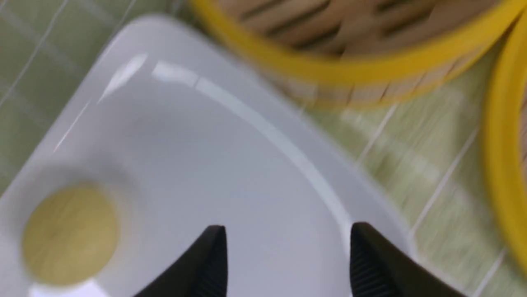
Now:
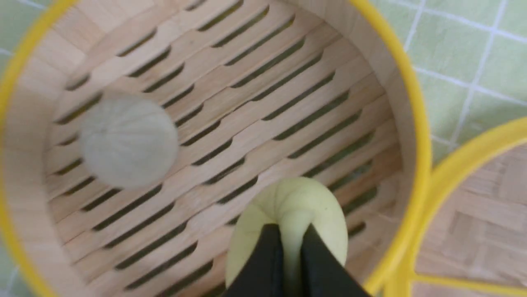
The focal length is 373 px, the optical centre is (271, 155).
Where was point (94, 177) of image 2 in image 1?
out of view
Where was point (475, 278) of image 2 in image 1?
out of view
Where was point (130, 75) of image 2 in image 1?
out of view
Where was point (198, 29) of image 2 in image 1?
out of view
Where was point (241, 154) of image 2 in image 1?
out of view
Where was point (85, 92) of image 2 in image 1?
out of view
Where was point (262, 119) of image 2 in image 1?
out of view
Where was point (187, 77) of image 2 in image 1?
out of view
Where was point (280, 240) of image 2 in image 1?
on the gripper
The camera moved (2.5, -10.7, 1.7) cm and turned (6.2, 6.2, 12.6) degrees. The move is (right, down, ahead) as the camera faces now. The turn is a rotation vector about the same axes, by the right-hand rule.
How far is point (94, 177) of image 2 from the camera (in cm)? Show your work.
Match in image 1: out of view, so can't triangulate
Estimated depth ≈ 22.8 cm
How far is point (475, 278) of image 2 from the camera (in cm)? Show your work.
Match in image 1: out of view, so can't triangulate
Estimated depth ≈ 21.2 cm
